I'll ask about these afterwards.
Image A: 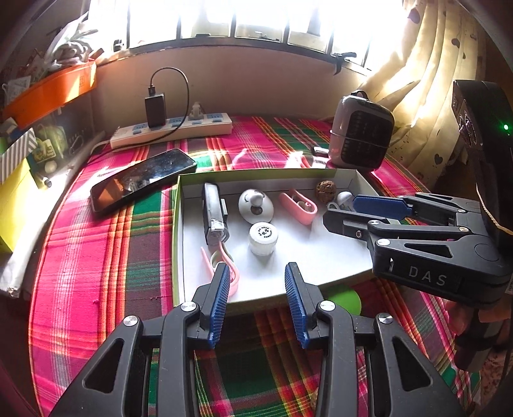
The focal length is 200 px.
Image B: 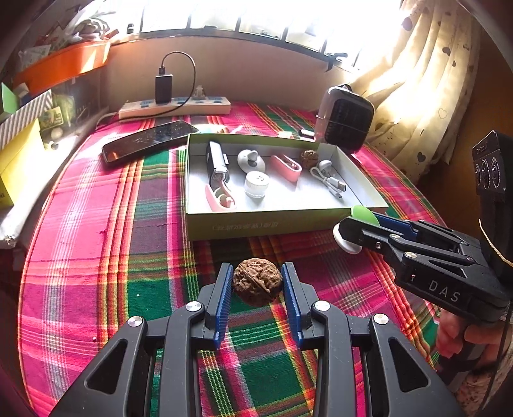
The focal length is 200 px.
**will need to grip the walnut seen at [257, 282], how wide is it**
2.7 cm

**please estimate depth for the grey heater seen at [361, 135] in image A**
27.1 cm

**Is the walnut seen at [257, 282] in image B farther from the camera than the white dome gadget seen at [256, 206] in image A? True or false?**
False

